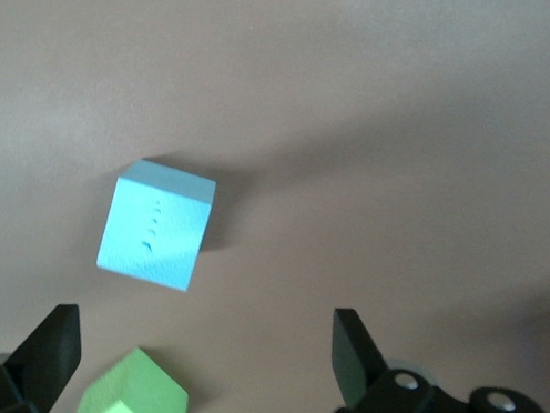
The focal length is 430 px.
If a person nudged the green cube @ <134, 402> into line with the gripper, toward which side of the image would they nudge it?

right

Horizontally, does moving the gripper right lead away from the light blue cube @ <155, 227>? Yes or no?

yes

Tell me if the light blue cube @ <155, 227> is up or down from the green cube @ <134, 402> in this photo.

up

